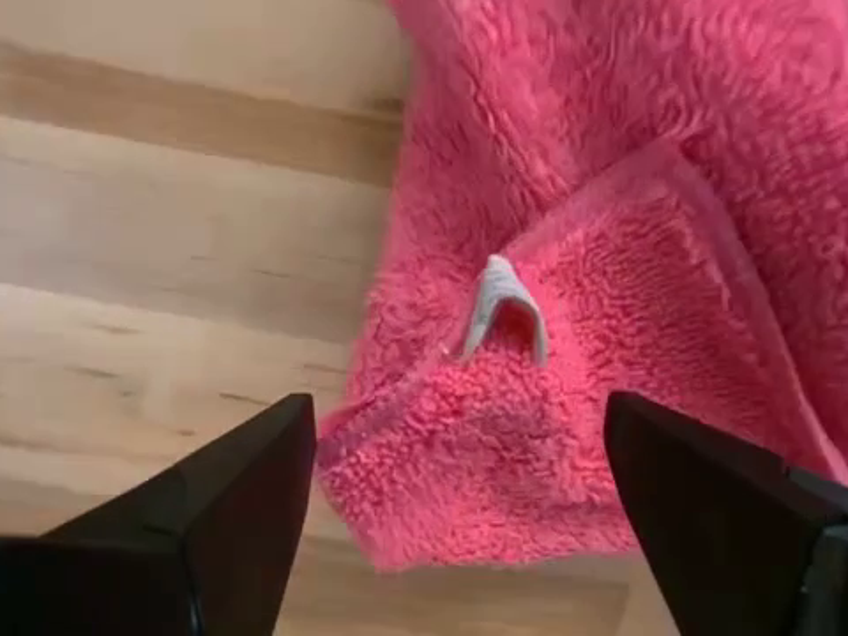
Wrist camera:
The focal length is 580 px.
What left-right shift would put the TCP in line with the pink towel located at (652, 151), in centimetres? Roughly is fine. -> Right by 4 cm
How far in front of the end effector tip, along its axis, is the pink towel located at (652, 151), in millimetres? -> Around 36 mm
